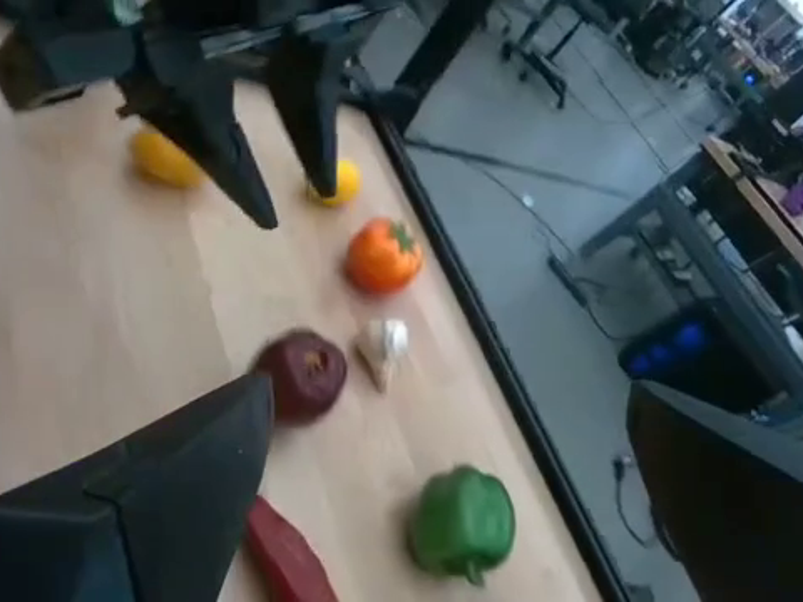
side offset from the gripper to the red chili at (286, 559) (mm; positive means right) = -90
remaining end effector advance to the red chili at (286, 559) (mm) = 173
fingertips to the green pepper (mm; use signs: + is right and down and forward) = [28, 243, 221]
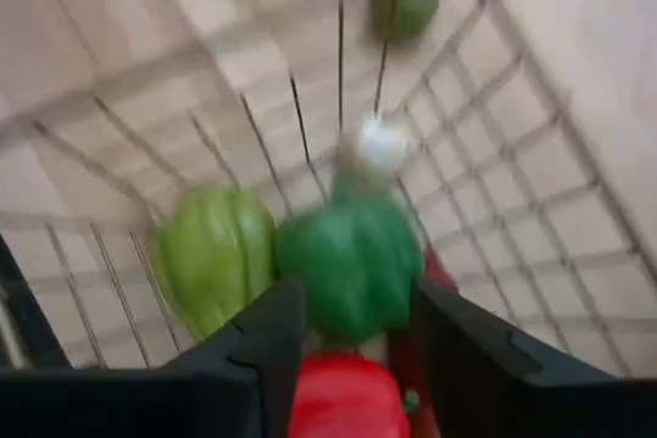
remaining end effector advance to the red pepper at (348, 405) (mm) = 43
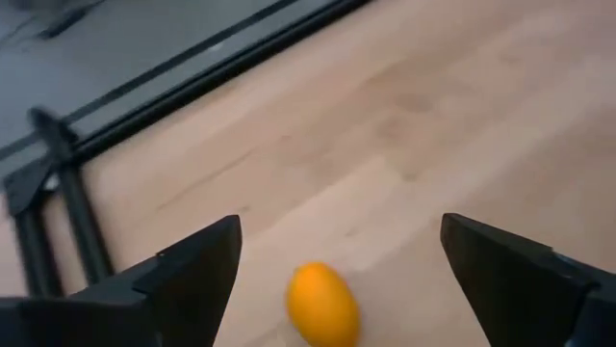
remaining end effector advance to the small yellow lemon (mm) = 102
